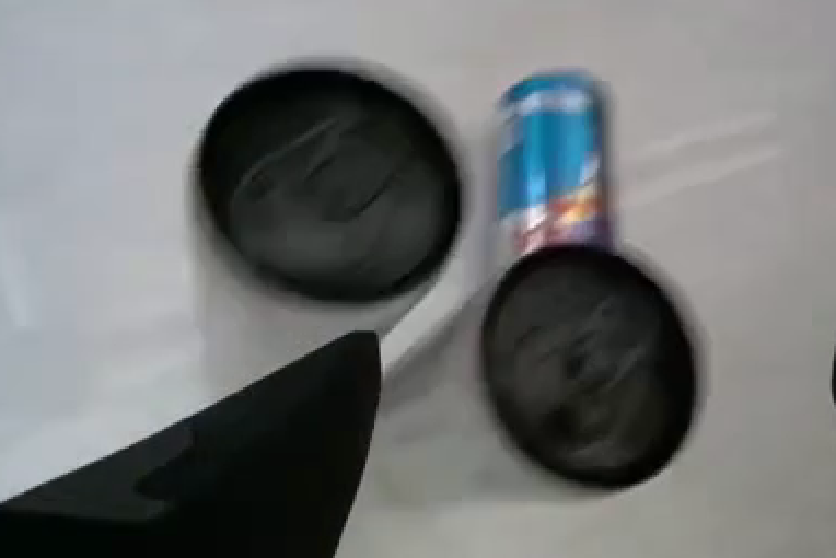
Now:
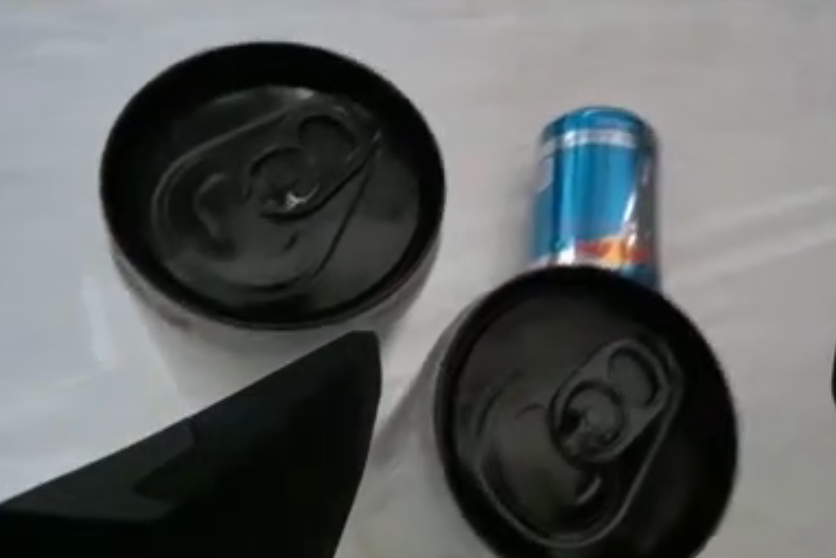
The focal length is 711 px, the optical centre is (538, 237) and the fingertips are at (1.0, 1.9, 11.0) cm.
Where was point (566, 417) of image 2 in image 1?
[575, 360]
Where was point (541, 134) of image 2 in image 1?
[500, 99]
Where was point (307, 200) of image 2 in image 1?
[356, 201]
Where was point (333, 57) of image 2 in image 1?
[361, 79]
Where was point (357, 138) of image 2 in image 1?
[386, 148]
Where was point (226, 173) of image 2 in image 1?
[290, 181]
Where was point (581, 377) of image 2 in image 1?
[583, 329]
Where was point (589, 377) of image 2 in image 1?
[589, 329]
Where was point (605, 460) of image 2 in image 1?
[606, 390]
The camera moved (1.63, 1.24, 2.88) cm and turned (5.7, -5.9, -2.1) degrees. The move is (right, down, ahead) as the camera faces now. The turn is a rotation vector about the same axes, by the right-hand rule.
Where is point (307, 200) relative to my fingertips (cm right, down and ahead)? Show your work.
In image 1: (356, 201)
Lens distortion: small
With the camera's turn undone = (356, 201) rotated by (-5.7, 5.9, 2.1) degrees = (432, 267)
Disparity in x = 432 - 307 = 125 px
Pixels from centre = 432 - 538 = -106 px
Depth = (focal length * move right - pixels from centre * move ahead) / disparity = (711 * 1.63 - (-106) * 2.88) / 125 = (1158.93 - (-305.28)) / 125 = 1464.21 / 125 = 11.7 cm
Right of the camera = (x - centre x) * depth / focal length = (307 - 538) * 11.7 / 711 = -3.8 cm
Down from the camera = (y - centre y) * depth / focal length = (200 - 237) * 11.7 / 711 = -0.6 cm
From the fingertips = (right, down, depth) - fingertips = (-3.8, -0.6, 11.7) - (1.0, 1.9, 11.0) = (-4.8, -2.5, 0.7) cm
Would the fingertips close on that exact spot? no
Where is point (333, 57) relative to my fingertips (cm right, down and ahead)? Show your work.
In image 1: (361, 79)
Lens distortion: small
With the camera's turn undone = (361, 79) rotated by (-5.7, 5.9, 2.1) degrees = (444, 149)
Disparity in x = 444 - 333 = 111 px
Pixels from centre = 444 - 538 = -94 px
Depth = (focal length * move right - pixels from centre * move ahead) / disparity = (711 * 1.63 - (-94) * 2.88) / 111 = (1158.93 - (-270.72)) / 111 = 1429.65 / 111 = 12.9 cm
Right of the camera = (x - centre x) * depth / focal length = (333 - 538) * 12.9 / 711 = -3.7 cm
Down from the camera = (y - centre y) * depth / focal length = (57 - 237) * 12.9 / 711 = -3.3 cm
From the fingertips = (right, down, depth) - fingertips = (-3.7, -3.3, 12.9) - (1.0, 1.9, 11.0) = (-4.7, -5.2, 1.9) cm
Would the fingertips close on that exact spot? no
